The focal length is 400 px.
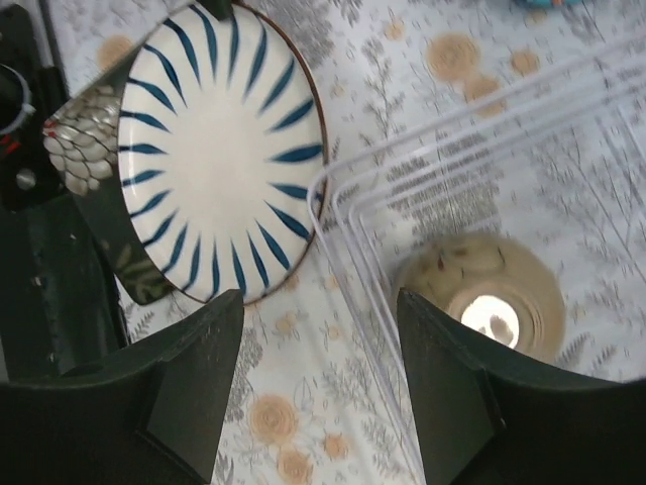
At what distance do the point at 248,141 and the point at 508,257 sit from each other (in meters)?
0.175

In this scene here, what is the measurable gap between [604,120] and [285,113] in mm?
237

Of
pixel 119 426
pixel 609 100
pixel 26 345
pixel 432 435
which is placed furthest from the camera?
pixel 26 345

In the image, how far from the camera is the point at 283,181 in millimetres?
253

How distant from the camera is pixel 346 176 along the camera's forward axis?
0.324 meters

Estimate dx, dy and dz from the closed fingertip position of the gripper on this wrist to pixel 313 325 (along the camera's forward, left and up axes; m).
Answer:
(0.174, 0.007, -0.045)

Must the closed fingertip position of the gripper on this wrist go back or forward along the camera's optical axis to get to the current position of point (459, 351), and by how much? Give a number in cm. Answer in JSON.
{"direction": "back", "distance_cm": 6.2}

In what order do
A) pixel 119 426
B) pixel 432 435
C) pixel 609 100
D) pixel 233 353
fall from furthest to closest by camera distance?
1. pixel 609 100
2. pixel 233 353
3. pixel 432 435
4. pixel 119 426

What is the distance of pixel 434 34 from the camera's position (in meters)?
0.316

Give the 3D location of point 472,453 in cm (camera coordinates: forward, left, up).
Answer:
(7.4, -2.8, -3.9)

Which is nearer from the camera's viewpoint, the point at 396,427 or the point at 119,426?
the point at 119,426

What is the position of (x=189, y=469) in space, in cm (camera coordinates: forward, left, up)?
(9.0, 3.1, -5.1)

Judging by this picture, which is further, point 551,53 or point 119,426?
point 551,53

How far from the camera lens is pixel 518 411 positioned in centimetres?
5.7

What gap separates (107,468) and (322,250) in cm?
26.7

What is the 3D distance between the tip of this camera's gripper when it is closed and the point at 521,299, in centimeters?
13.1

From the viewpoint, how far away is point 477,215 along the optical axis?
30.4 cm

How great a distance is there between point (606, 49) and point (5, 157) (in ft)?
1.738

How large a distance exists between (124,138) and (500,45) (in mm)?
299

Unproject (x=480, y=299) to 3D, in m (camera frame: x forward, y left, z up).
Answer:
(0.221, -0.088, -0.029)

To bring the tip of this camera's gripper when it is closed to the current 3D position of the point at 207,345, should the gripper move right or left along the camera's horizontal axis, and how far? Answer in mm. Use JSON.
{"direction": "left", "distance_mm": 29}

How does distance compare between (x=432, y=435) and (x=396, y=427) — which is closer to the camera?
(x=432, y=435)

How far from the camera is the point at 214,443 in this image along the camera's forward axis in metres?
0.112

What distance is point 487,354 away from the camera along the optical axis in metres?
0.085

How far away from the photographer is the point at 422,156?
313 millimetres

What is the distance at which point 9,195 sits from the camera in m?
0.378

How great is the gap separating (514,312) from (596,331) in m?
0.118
